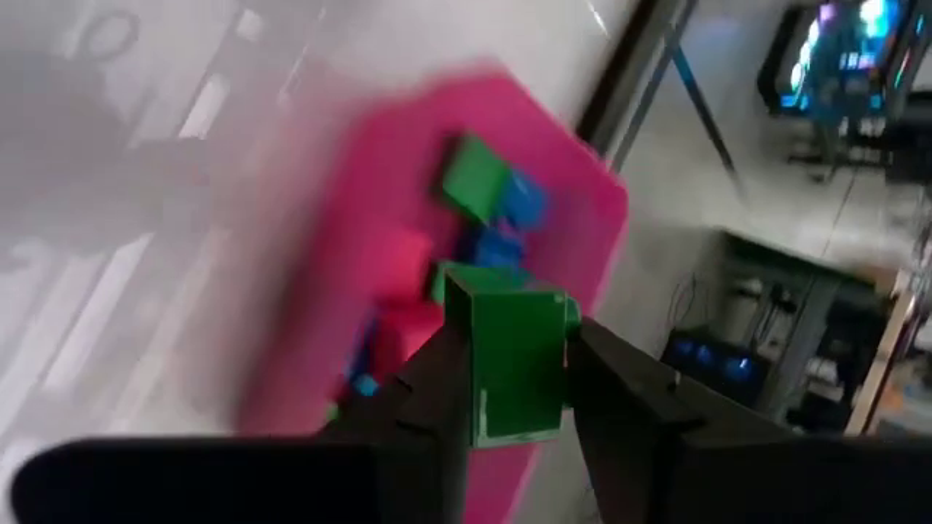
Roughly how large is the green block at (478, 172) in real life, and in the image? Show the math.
True span ≈ 3.0 cm
Endpoints: (460, 210), (490, 151)
Span in pixels = √((490 − 460)² + (210 − 151)²) = 66 px
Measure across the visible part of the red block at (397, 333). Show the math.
True span ≈ 3.5 cm
Endpoints: (372, 360), (428, 302)
Span in pixels = √((428 − 372)² + (360 − 302)²) = 81 px
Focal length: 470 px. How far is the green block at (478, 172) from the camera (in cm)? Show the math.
Distance from the camera = focal length × true span / span in pixels = 470 × 3.0 / 66 = 21.4 cm
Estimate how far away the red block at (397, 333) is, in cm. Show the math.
Distance from the camera = focal length × true span / span in pixels = 470 × 3.5 / 81 = 20.3 cm
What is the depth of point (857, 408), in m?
2.11
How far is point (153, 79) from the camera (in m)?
0.15
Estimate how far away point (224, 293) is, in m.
0.18
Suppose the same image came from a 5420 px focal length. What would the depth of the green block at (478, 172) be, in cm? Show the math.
Distance from the camera = focal length × true span / span in pixels = 5420 × 3.0 / 66 = 246.4 cm
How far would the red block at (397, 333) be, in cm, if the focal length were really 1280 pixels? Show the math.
Distance from the camera = focal length × true span / span in pixels = 1280 × 3.5 / 81 = 55.3 cm
